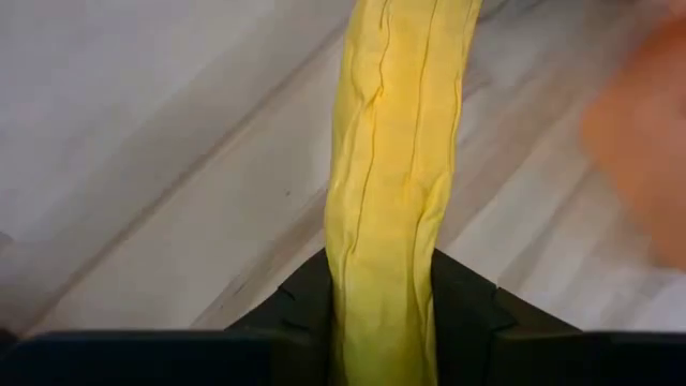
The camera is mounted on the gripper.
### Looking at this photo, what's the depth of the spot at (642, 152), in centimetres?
25.6 cm

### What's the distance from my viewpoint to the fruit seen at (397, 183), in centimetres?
8.4 cm

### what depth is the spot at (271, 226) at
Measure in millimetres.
189 mm

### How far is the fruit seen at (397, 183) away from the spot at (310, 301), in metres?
0.034 m

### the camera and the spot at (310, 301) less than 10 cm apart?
Yes

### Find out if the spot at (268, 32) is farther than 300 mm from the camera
No

